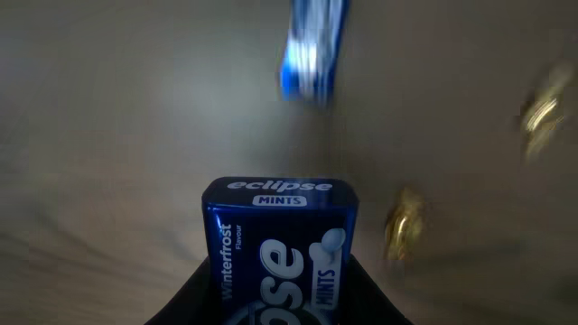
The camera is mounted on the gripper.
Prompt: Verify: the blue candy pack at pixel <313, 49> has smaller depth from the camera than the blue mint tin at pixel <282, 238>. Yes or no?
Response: no

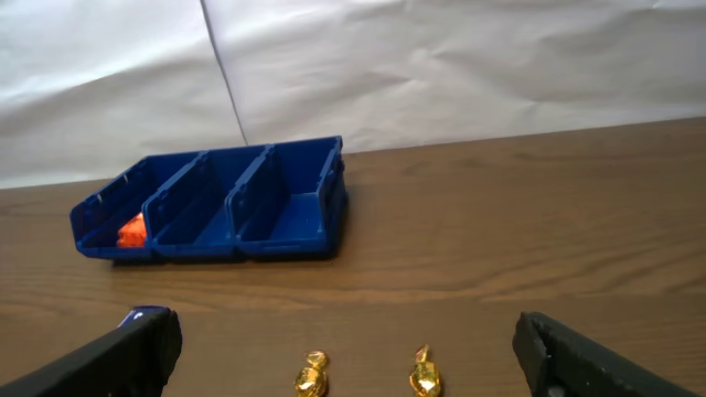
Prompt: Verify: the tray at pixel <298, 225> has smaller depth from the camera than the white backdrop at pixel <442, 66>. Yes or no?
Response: yes

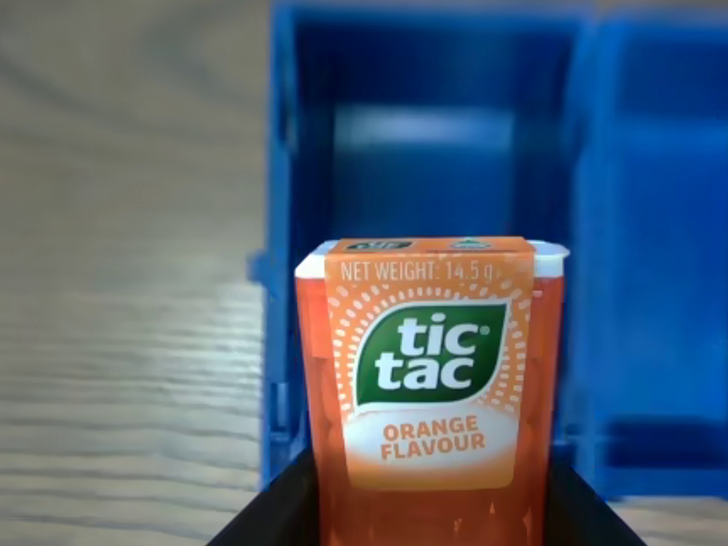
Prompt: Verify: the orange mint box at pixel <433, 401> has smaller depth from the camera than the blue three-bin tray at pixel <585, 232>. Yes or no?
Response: yes

